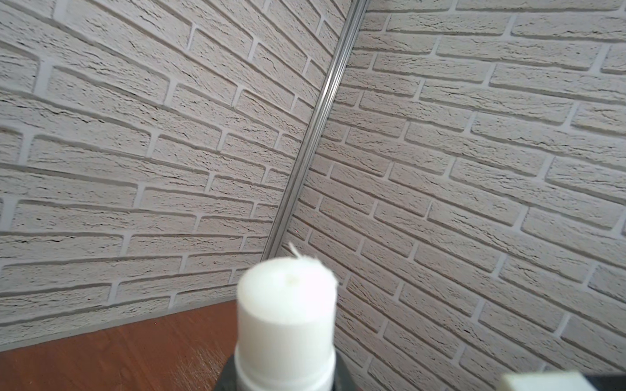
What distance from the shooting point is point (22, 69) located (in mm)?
342

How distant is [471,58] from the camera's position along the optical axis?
0.656 meters

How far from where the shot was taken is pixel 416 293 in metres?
0.675

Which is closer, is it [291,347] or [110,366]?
[291,347]

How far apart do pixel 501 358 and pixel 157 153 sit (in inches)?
28.95

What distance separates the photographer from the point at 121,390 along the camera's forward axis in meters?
0.413

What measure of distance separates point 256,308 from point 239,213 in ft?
2.303

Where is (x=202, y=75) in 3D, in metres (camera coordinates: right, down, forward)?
(-0.210, -0.210, 0.538)

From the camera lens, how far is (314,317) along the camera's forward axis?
6.4 cm

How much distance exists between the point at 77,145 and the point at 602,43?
872 millimetres

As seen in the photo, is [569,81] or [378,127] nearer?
[569,81]

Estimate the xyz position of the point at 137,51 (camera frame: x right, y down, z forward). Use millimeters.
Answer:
(-275, -210, 438)

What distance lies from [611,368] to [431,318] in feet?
0.861

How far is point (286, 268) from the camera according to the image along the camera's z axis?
7.4 centimetres

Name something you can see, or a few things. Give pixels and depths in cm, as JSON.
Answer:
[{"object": "white glue stick", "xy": [286, 323], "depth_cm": 6.1}]

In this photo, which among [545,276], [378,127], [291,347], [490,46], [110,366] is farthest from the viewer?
[378,127]

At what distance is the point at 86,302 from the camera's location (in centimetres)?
50.0

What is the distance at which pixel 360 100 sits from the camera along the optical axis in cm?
78.6
